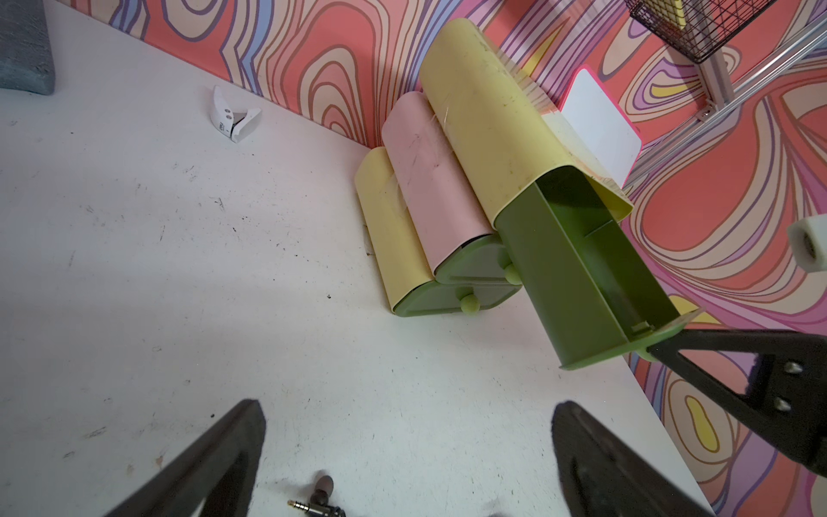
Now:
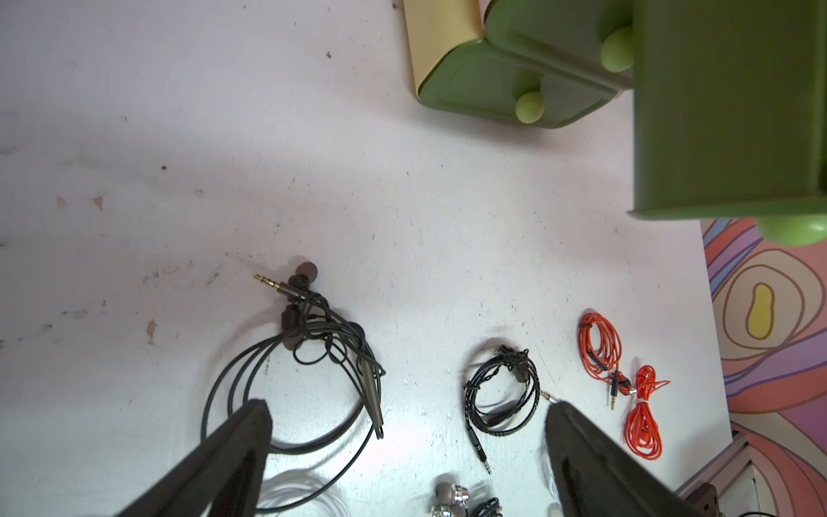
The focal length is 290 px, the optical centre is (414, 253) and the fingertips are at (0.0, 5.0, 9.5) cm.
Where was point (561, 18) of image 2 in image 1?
[477, 266]
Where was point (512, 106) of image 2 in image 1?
[458, 304]
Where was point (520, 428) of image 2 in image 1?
out of view
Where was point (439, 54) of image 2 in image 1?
[407, 290]
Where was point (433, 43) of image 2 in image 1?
[401, 282]
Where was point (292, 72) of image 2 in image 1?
[305, 315]
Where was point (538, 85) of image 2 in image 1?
[472, 291]
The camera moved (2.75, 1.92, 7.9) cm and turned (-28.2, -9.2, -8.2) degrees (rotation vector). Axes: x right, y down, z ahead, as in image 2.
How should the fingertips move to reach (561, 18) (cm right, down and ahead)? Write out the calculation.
In image 1: (477, 266)
Lens distortion: small, but non-square pixels can throw off triangulation
Depth ≈ 16.7 cm
Right of the camera ≈ 8.5 cm
Down from the camera ≈ -12.7 cm
Offset = (right, down, depth) - fingertips = (8.5, -12.7, 16.7) - (0.0, 5.0, 9.5) = (8.5, -17.7, 7.2) cm
Between the fingers? no
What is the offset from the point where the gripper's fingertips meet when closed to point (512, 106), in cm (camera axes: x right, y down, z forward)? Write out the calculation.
In image 1: (458, 304)
Lens distortion: small, but non-square pixels can throw off triangulation
Depth ≈ 26.0 cm
Right of the camera ≈ 8.8 cm
Down from the camera ≈ -12.4 cm
Offset = (right, down, depth) - fingertips = (8.8, -12.4, 26.0) - (0.0, 5.0, 9.5) = (8.8, -17.4, 16.5) cm
Between the fingers? no
